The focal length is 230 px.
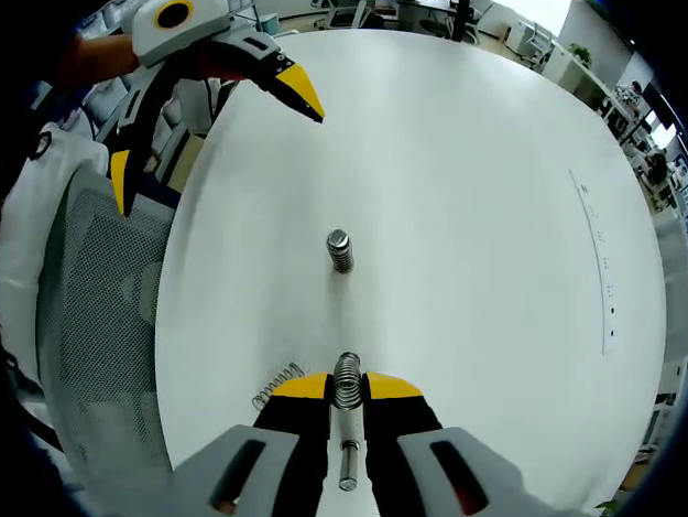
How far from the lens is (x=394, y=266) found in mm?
193

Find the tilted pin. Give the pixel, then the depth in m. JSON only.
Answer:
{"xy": [347, 461], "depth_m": 0.122}

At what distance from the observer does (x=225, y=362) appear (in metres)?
0.18

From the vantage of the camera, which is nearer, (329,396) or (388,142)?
(329,396)

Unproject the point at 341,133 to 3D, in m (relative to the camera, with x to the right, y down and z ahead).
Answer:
(-0.003, -0.144, 0.241)

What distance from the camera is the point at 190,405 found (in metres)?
0.16

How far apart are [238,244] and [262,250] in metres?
0.03

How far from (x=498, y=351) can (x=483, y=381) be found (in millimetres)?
31

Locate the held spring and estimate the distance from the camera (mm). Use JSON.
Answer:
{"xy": [347, 380], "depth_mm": 103}

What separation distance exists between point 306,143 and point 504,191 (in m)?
0.23

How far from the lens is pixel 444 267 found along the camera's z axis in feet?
0.62

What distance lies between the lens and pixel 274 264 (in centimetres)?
19.9

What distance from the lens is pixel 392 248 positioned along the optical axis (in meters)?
0.20

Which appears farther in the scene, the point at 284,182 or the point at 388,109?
the point at 388,109

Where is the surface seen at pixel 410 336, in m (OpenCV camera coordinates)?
(0.053, 0.063, 0.175)

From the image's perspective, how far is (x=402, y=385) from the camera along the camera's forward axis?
87 mm

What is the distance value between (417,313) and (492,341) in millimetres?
78

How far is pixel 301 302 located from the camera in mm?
188
